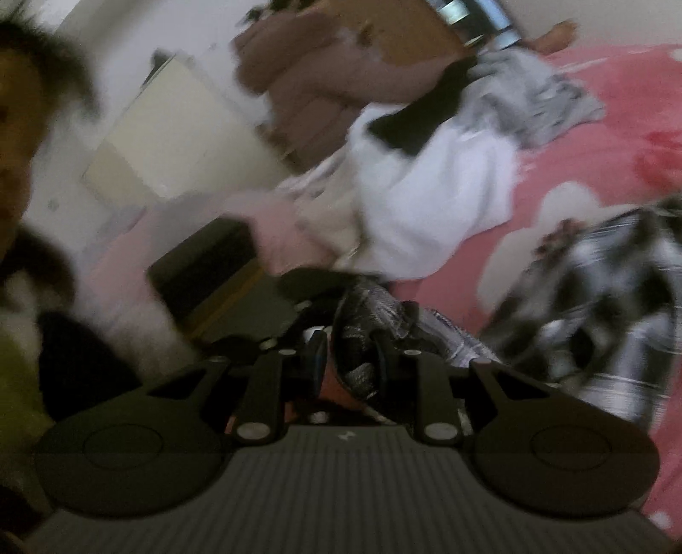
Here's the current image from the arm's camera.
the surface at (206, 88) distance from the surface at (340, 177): 185.9 cm
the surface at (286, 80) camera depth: 76.2 cm
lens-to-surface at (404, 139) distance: 49.6 cm
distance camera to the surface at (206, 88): 177.1 cm
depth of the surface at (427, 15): 169.1 cm
